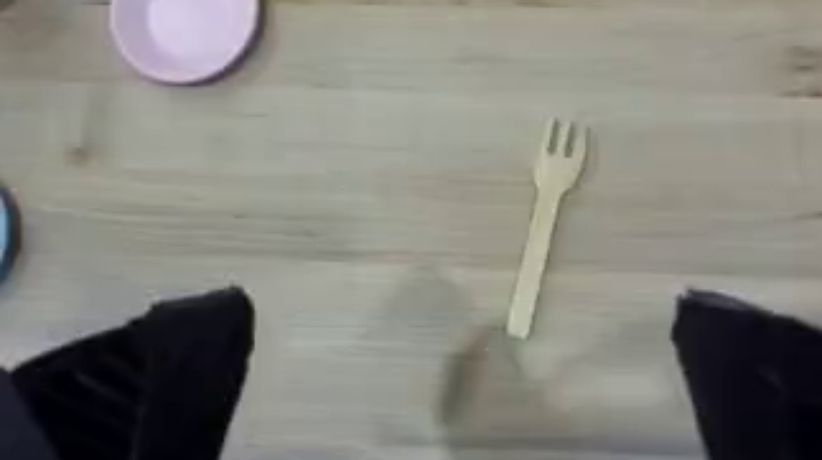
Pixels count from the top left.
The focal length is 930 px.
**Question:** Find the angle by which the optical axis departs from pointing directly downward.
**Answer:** roughly 11°

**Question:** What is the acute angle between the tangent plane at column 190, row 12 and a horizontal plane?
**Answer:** roughly 3°

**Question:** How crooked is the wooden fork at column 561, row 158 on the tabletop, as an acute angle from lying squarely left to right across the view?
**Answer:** roughly 78°

